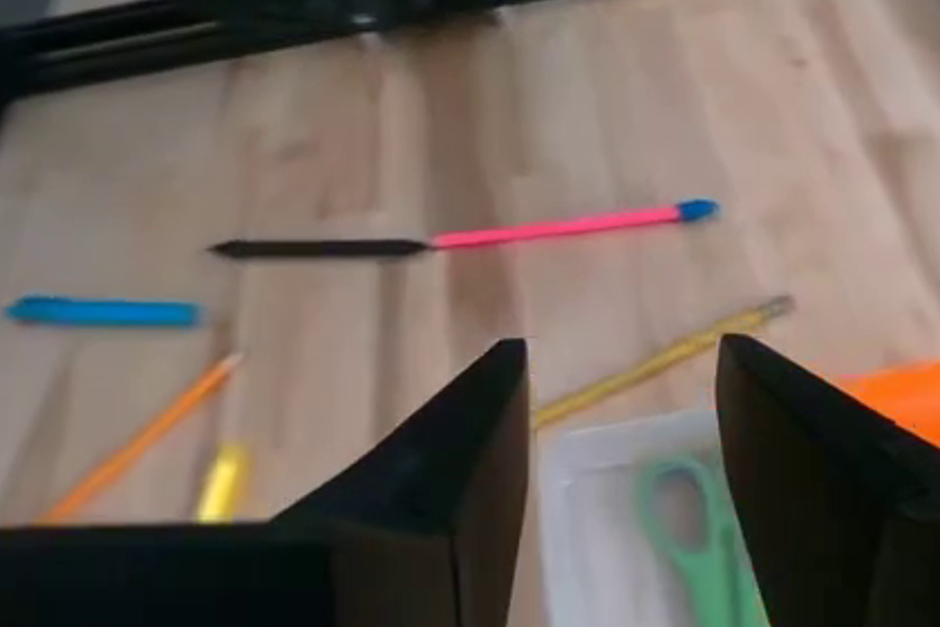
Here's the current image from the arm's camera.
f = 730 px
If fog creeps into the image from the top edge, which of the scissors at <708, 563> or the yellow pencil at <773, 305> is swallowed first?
the yellow pencil

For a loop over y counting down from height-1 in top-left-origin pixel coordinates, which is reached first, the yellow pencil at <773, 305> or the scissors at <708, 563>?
the scissors

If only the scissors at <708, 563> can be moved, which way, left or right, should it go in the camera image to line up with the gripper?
left

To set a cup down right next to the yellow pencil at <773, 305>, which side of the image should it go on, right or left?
right

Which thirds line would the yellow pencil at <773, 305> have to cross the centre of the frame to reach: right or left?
left

